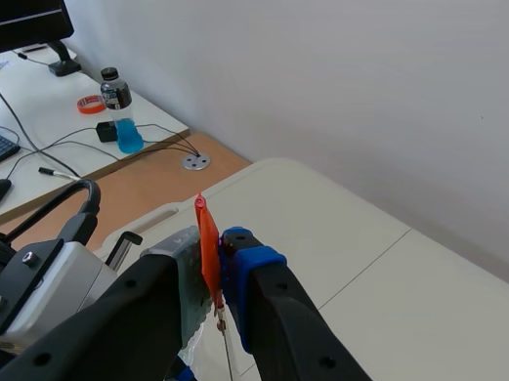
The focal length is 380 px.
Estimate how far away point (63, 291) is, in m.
0.167
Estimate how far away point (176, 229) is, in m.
0.563
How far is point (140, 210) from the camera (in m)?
0.911
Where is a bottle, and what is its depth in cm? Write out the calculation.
Location: (115, 90)
Endpoints: (107, 67), (135, 152)
Size in the image = √((135 − 107)² + (152 − 67)²) = 89 px
Real size ≈ 22.8 cm
Depth = focal length × real size / size in the image = 380 × 22.8 / 89 = 97.3 cm
